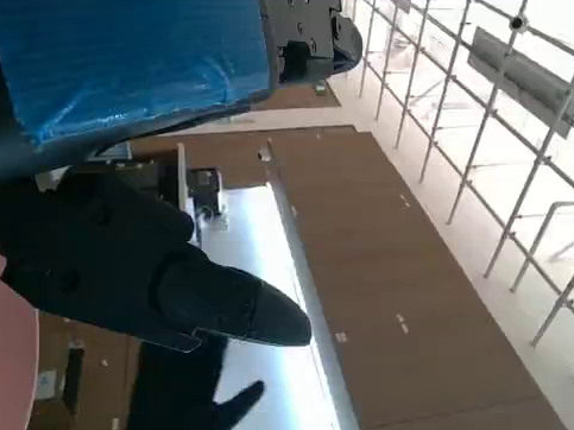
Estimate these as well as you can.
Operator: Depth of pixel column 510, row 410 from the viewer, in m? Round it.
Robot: about 2.35 m
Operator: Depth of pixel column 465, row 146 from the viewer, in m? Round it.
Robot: about 3.98 m
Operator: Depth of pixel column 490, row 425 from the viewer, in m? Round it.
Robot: about 2.28 m
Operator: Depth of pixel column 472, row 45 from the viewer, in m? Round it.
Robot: about 3.82 m
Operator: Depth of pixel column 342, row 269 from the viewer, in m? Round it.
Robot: about 3.00 m
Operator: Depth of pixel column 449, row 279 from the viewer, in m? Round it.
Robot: about 3.01 m
